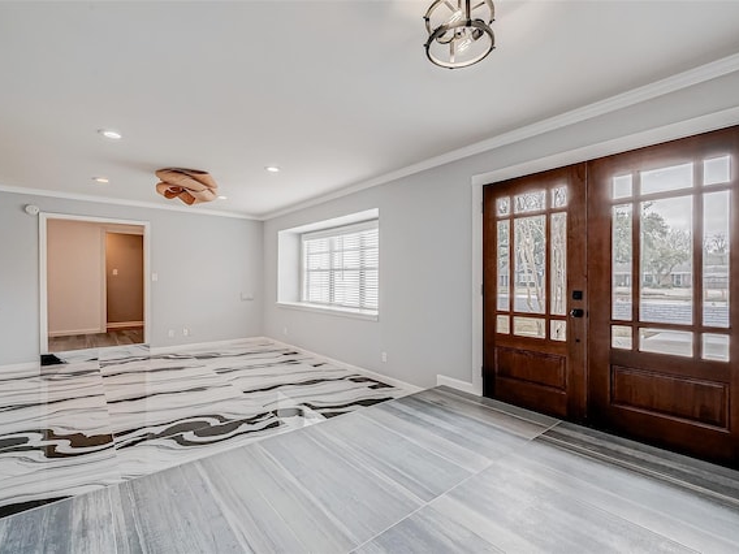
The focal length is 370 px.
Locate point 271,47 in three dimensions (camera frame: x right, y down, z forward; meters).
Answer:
(-0.53, -1.25, 2.02)

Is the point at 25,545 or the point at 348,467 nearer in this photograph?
the point at 25,545

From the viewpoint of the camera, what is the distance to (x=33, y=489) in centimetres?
226

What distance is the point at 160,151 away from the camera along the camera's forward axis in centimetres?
370

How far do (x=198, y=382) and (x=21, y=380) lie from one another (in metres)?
2.21

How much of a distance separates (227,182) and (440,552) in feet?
15.2

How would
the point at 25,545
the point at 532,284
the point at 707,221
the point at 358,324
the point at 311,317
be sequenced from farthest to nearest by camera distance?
the point at 311,317 > the point at 358,324 > the point at 532,284 > the point at 707,221 > the point at 25,545

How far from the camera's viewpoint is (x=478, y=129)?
3.11 metres

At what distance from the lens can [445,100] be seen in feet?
8.59

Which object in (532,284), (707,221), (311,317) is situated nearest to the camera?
(707,221)

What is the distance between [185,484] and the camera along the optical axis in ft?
6.94

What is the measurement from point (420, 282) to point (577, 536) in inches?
105

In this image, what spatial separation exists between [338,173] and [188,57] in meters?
2.40

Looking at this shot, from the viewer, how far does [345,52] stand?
6.77ft

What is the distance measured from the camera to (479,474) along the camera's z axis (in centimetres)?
214

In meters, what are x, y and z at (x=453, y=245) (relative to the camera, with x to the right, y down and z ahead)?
(0.85, -0.32, 3.68)

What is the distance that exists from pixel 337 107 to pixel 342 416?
2.42 meters

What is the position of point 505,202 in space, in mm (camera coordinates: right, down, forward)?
(1218, -668, 3251)

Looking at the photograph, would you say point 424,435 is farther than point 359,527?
Yes

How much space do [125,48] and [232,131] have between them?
1.17 m

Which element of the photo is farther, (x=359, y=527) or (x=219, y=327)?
(x=219, y=327)

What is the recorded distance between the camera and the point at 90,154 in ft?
12.4

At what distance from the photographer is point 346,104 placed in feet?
8.79
